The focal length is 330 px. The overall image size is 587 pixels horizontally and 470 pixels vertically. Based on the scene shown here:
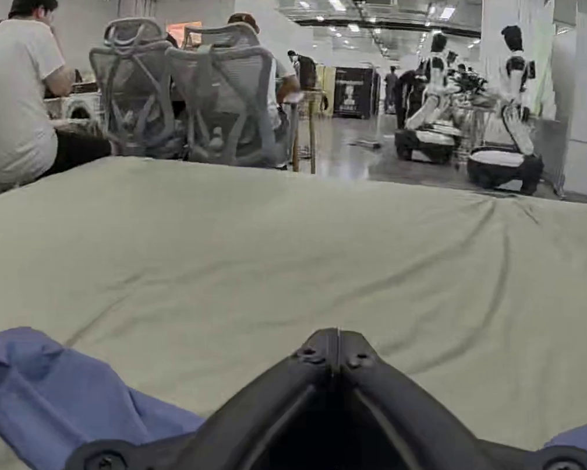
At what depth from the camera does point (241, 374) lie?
13.32 inches

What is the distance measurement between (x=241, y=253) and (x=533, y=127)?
3460mm

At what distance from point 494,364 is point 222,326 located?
1.091 ft

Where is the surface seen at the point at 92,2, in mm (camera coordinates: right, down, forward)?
(-4689, -4759, 5243)

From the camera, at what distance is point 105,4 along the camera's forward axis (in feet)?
18.225

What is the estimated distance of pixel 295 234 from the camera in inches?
26.17

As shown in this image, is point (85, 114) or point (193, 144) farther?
point (85, 114)

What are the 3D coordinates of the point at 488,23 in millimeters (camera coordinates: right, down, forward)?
(3248, -3556, 4139)

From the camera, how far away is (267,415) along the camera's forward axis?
2.87 inches

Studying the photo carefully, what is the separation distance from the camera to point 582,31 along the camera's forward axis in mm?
1702

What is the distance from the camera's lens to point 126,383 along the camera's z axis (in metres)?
0.309

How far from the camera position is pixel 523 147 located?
2415 mm

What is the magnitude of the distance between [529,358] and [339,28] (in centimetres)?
812.8

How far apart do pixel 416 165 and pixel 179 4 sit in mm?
6483

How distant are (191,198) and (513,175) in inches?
104.94

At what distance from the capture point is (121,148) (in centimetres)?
171.2

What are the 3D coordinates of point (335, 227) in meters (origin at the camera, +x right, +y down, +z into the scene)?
(0.088, -0.015, 0.696)

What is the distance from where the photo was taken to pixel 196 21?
6.058 metres

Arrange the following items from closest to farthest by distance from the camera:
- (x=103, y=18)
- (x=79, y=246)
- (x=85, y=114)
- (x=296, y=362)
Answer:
(x=296, y=362) < (x=79, y=246) < (x=85, y=114) < (x=103, y=18)

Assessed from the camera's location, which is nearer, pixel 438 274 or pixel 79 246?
pixel 438 274

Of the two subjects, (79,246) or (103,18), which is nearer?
(79,246)

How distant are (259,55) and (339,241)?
0.951 m

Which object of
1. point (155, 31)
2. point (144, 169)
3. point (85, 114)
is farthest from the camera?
point (85, 114)
